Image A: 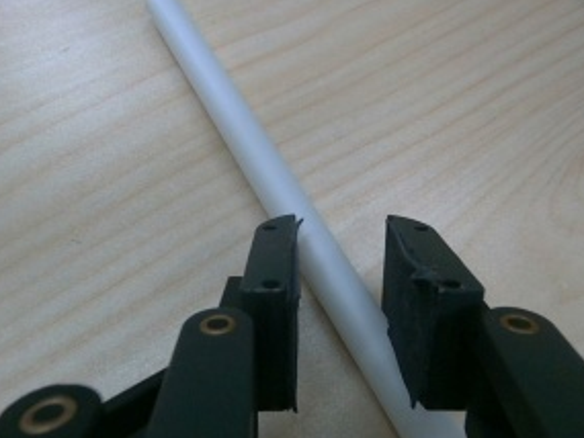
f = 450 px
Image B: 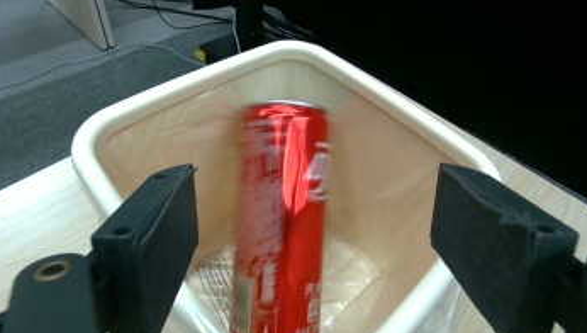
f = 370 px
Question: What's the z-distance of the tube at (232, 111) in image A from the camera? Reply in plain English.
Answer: The depth at the tube at (232, 111) in image A is 12.9 centimeters.

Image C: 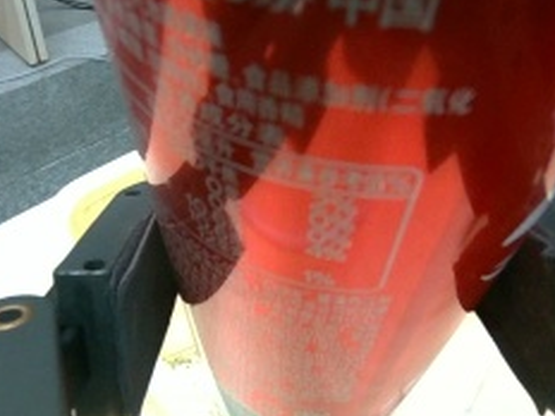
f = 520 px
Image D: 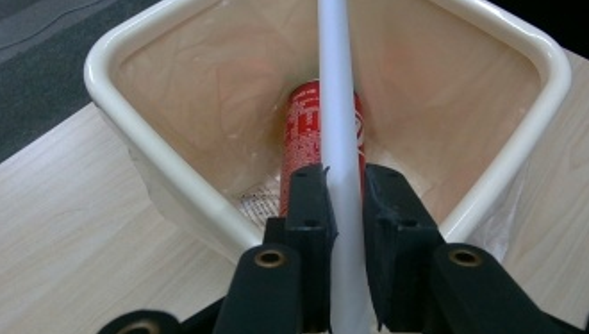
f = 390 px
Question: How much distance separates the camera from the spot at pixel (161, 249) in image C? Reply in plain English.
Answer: From where the picture was taken, the spot at pixel (161, 249) in image C is about 8.8 centimeters away.

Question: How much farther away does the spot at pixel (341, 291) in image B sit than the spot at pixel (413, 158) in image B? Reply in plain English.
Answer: The depth offset of the spot at pixel (341, 291) in image B relative to the spot at pixel (413, 158) in image B is 6.2 centimeters.

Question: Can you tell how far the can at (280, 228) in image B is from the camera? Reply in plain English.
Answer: Measured from the camera, the can at (280, 228) in image B is 20.2 centimeters away.

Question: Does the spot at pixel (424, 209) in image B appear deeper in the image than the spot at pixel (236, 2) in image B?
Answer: No.

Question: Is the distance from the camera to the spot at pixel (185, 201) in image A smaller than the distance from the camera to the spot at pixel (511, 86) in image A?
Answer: Yes.

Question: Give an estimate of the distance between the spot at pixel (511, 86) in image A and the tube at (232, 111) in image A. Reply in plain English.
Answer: The distance from the spot at pixel (511, 86) in image A to the tube at (232, 111) in image A is 9.4 centimeters.

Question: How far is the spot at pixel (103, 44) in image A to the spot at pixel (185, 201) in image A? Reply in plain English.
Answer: distance from the spot at pixel (103, 44) in image A to the spot at pixel (185, 201) in image A is roughly 7.0 centimeters

